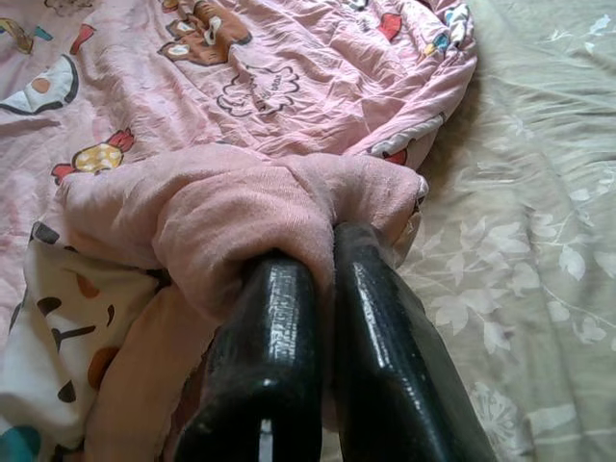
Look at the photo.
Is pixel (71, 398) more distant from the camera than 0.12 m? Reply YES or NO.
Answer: YES
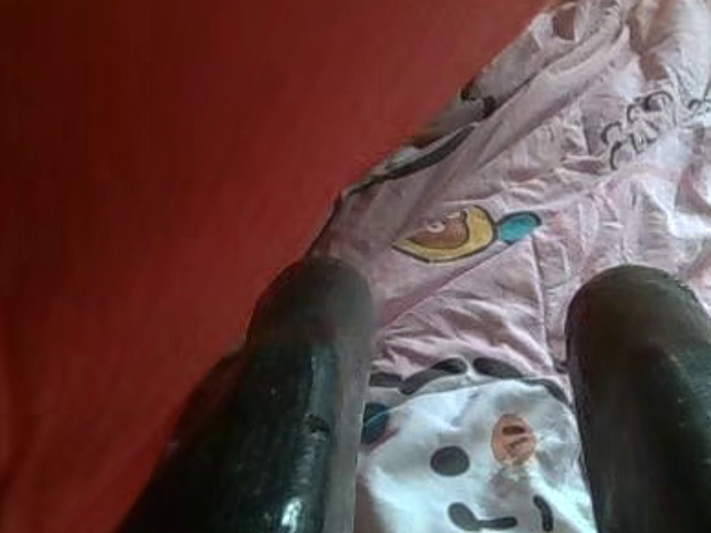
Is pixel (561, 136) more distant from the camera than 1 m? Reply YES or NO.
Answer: NO
